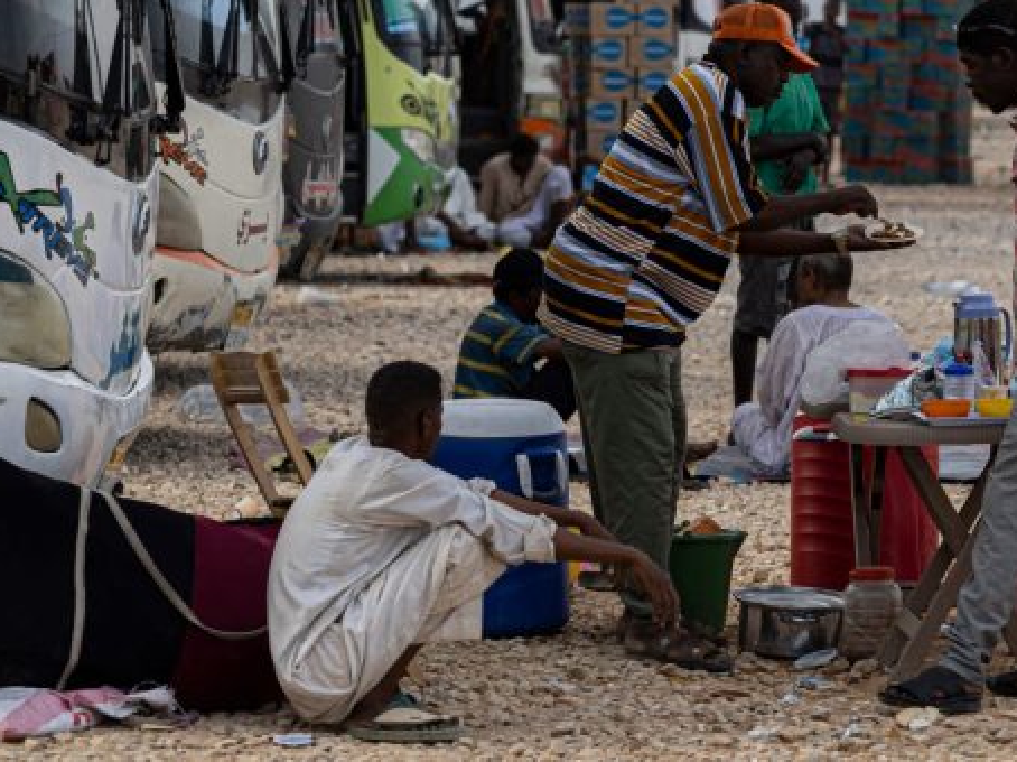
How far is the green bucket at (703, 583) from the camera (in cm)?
1236.7
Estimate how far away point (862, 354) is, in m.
15.190
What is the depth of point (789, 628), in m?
12.130
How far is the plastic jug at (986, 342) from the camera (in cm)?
1199.0
